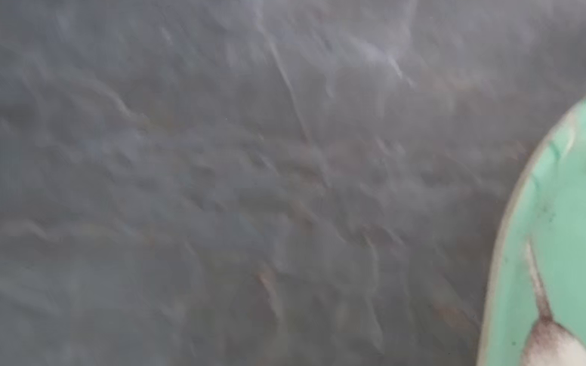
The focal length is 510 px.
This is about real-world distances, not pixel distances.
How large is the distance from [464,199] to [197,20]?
5.8cm

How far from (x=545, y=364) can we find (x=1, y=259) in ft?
0.316

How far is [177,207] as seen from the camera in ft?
0.326

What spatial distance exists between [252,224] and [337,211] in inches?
0.60

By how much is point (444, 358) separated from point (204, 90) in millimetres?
64

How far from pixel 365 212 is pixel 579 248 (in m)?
0.046

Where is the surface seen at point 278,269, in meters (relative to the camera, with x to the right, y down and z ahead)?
(-0.002, 0.015, 0.096)

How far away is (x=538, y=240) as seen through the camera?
9.5cm

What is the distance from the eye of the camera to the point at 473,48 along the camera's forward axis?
4.10 inches

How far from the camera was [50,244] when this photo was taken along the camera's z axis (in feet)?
0.324

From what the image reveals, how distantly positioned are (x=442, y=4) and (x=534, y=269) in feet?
0.179

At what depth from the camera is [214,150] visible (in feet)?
0.332

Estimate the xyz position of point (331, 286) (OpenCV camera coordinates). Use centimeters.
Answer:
(0.7, 1.8, 9.5)

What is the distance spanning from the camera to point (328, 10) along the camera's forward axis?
0.106m

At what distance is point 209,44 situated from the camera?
4.13 inches

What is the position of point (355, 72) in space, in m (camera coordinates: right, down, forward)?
(0.013, -0.020, 0.104)

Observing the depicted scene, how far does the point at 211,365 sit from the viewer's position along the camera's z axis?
0.093 meters

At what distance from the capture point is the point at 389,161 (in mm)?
100
